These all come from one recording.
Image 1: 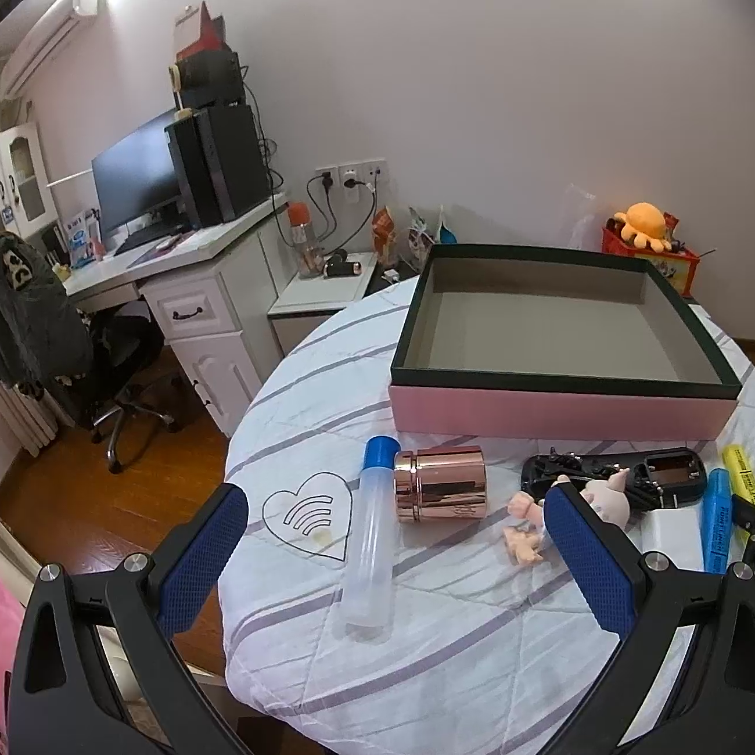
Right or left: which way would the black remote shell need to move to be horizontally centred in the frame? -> Left
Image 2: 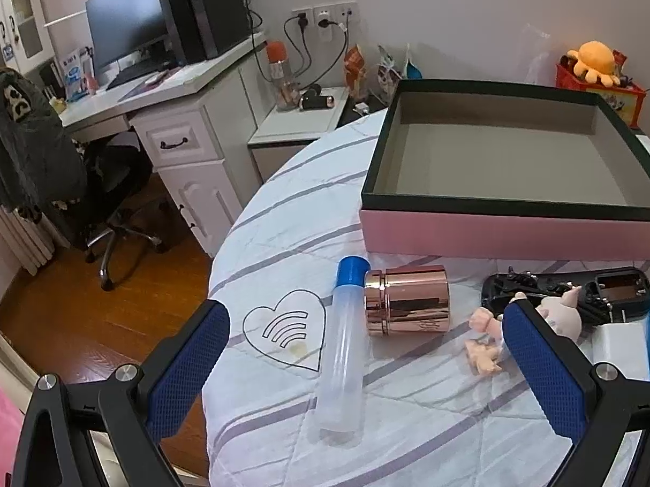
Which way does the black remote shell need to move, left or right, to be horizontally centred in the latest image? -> Left
